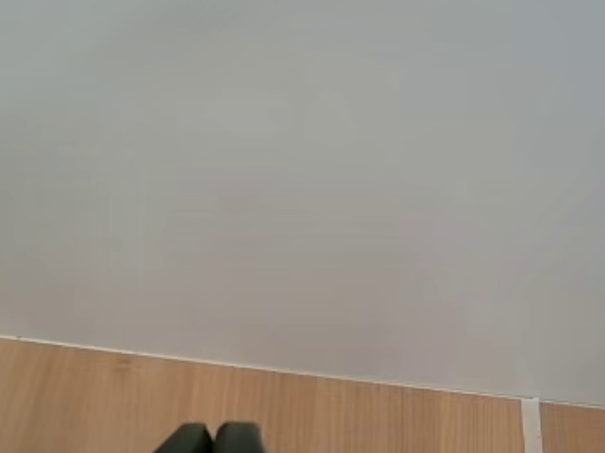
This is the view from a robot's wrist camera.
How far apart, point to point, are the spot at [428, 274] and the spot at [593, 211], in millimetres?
87 mm.
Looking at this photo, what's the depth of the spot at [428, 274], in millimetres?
351 mm.
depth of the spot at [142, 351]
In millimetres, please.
458 mm.
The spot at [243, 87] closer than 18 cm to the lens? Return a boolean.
False
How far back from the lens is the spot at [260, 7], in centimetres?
23.6 cm.
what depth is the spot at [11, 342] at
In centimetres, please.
46.1 cm.
